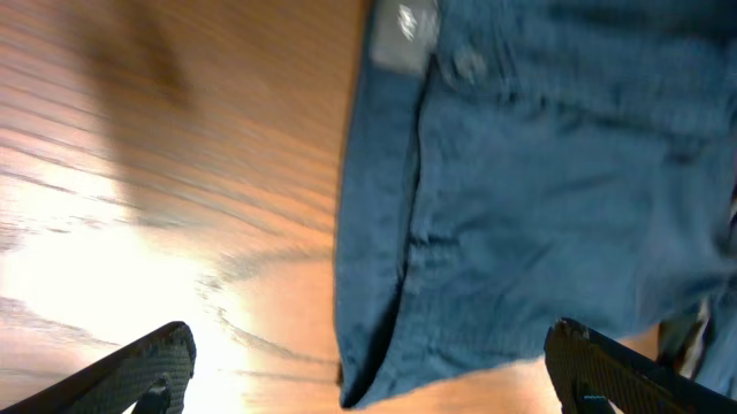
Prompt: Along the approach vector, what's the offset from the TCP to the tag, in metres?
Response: 0.14 metres.

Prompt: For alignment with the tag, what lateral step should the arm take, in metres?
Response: Right by 0.02 metres.

